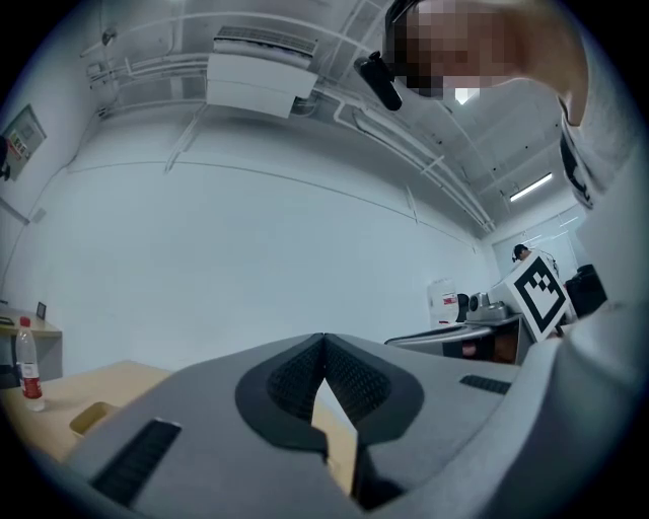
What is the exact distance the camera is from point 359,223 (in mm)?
1382

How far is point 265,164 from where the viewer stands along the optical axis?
3.835ft

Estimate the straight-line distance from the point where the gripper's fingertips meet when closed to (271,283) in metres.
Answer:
0.867

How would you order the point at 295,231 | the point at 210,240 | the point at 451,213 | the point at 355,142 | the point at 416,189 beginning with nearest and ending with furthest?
the point at 210,240, the point at 295,231, the point at 355,142, the point at 416,189, the point at 451,213

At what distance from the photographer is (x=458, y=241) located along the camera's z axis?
247.3 centimetres

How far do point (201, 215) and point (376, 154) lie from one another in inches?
98.67

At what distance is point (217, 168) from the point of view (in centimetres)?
97.7

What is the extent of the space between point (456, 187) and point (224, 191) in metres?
3.268

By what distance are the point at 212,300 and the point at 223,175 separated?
92.7 cm

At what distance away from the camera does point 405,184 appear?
6.997 ft

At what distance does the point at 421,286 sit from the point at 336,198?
1.289 meters

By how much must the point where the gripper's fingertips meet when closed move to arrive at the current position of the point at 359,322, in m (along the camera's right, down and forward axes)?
(0.249, 0.419, 0.953)

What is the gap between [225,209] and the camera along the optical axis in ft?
3.020

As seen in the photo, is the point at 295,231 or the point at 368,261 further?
the point at 368,261

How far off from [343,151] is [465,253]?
120.73 inches

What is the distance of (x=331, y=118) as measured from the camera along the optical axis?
1593 millimetres

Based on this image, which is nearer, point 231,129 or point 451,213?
point 231,129

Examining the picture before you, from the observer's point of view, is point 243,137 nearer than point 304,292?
No

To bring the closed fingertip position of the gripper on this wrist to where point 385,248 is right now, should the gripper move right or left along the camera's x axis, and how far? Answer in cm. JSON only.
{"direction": "right", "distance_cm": 58.7}

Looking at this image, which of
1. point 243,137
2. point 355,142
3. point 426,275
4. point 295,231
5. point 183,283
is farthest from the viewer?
point 355,142

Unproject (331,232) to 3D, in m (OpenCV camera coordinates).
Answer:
(0.053, -0.208, 1.213)

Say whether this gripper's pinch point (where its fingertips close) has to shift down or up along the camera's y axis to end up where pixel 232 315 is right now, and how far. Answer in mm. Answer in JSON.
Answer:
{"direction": "down", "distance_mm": 267}

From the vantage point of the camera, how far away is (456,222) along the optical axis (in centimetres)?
279.9

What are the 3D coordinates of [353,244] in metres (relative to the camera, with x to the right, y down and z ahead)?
(0.243, -0.116, 1.269)

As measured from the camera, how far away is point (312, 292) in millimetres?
994

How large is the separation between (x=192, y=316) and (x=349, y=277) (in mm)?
1054

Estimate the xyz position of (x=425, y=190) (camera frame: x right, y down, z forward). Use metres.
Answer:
(1.927, -1.313, 2.481)
